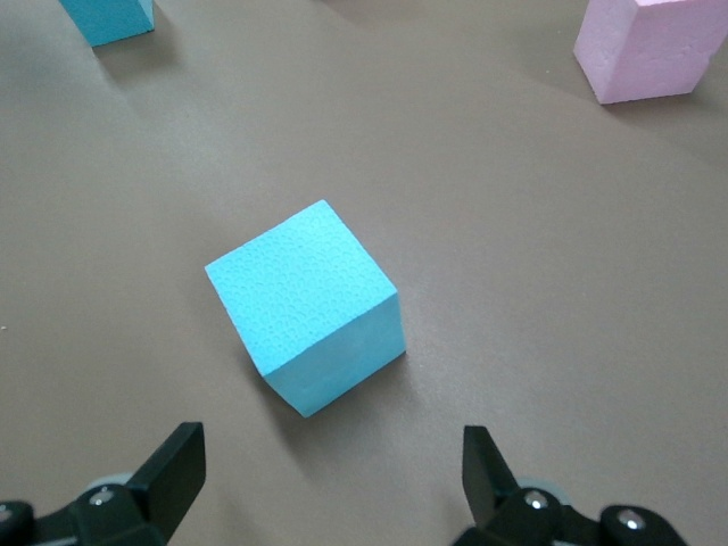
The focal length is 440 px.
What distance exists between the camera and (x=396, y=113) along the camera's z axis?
30.9 cm

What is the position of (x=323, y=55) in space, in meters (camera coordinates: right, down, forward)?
(-0.035, -0.177, 0.353)

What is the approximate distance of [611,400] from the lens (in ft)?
0.65

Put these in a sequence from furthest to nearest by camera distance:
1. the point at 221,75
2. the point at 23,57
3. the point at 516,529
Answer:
the point at 23,57 > the point at 221,75 > the point at 516,529

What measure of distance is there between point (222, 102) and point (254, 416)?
24.3 cm

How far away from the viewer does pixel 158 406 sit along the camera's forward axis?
0.22m

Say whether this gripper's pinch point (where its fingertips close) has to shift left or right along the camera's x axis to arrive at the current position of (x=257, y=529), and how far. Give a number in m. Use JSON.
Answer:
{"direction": "left", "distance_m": 0.036}

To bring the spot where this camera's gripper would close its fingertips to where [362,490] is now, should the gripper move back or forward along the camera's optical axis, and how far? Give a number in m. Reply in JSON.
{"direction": "forward", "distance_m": 0.026}

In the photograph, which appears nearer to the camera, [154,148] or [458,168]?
[458,168]

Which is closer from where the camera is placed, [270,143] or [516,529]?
[516,529]

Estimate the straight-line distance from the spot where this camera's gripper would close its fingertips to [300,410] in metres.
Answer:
0.04

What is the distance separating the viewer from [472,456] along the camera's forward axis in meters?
0.13

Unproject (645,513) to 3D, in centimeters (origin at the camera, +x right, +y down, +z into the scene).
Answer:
(6.1, 5.3, 9.6)

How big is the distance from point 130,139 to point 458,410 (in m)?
0.30

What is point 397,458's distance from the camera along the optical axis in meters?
0.20

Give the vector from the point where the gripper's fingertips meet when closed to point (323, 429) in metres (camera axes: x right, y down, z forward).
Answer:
(-0.009, 0.012, 0.041)

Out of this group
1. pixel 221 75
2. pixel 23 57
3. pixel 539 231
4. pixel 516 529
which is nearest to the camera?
pixel 516 529

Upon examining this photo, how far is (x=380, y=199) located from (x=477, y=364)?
0.380ft

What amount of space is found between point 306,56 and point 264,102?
6.0 centimetres

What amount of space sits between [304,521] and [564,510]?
123 millimetres

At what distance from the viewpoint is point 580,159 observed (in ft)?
0.88

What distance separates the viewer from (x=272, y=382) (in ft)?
0.53

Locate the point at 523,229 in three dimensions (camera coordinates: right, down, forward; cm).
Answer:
(8.9, -2.6, 24.8)

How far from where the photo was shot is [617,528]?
9.3 cm

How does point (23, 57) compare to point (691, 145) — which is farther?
point (23, 57)

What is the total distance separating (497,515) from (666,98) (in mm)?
303

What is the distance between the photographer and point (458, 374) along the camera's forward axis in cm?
21.1
